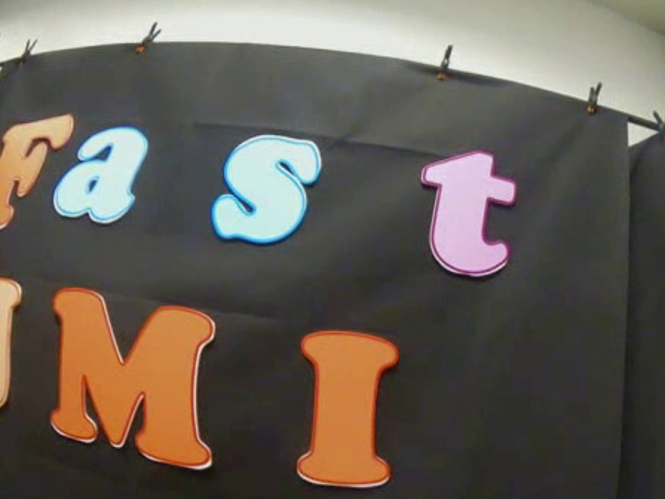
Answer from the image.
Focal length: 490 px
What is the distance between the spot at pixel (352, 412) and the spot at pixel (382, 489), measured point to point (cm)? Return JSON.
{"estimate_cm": 15.1}
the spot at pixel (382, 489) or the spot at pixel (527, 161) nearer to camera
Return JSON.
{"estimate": "spot at pixel (382, 489)"}
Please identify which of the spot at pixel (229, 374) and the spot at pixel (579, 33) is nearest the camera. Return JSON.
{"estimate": "spot at pixel (229, 374)"}
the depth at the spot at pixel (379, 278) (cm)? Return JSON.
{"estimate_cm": 78.6}
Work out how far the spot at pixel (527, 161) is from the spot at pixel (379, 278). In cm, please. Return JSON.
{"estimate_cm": 38.0}
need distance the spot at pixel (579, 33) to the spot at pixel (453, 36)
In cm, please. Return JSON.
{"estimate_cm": 51.9}
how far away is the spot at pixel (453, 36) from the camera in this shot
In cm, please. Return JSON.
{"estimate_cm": 149.4}
